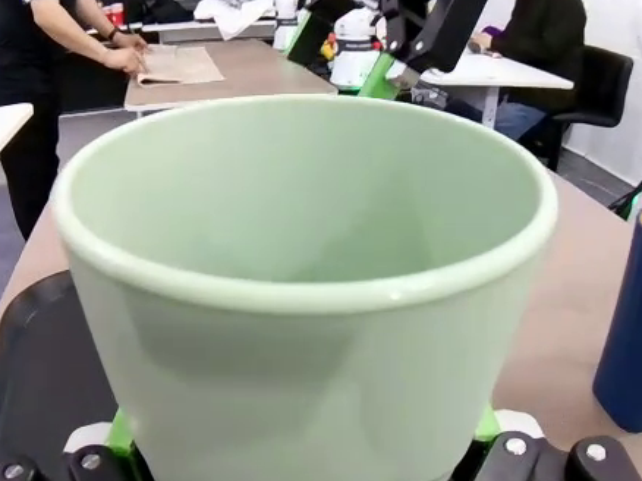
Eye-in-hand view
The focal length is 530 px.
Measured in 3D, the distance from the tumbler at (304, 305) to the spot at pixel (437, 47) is 24.2 cm.
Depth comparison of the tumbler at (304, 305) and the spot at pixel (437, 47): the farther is the spot at pixel (437, 47).
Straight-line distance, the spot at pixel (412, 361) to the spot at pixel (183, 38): 372.9 cm.
